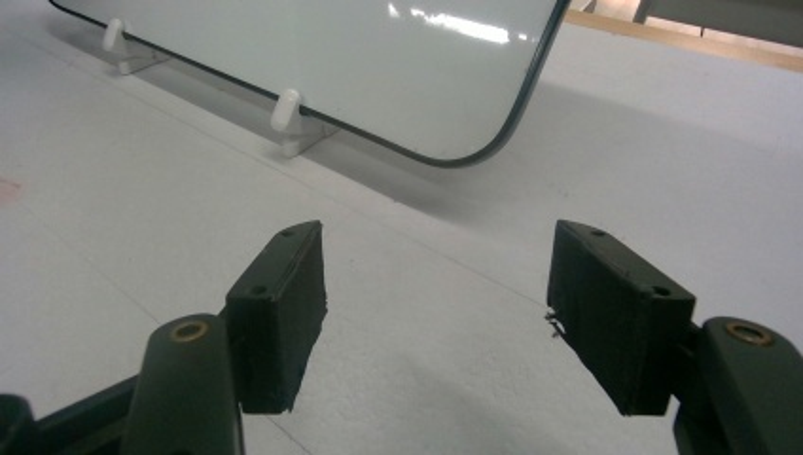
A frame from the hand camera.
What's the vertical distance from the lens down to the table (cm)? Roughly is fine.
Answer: About 14 centimeters.
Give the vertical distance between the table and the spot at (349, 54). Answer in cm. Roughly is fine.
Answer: About 5 centimeters.
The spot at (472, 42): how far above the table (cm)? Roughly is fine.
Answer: About 7 centimeters.
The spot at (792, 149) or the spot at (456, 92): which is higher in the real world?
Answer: The spot at (456, 92).
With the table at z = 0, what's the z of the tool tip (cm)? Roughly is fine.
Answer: About 6 centimeters.
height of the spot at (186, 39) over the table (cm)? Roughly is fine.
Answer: About 4 centimeters.
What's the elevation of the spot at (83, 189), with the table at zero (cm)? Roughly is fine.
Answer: About 0 centimeters.
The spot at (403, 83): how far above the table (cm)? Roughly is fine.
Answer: About 5 centimeters.
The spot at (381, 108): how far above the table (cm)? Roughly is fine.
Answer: About 4 centimeters.
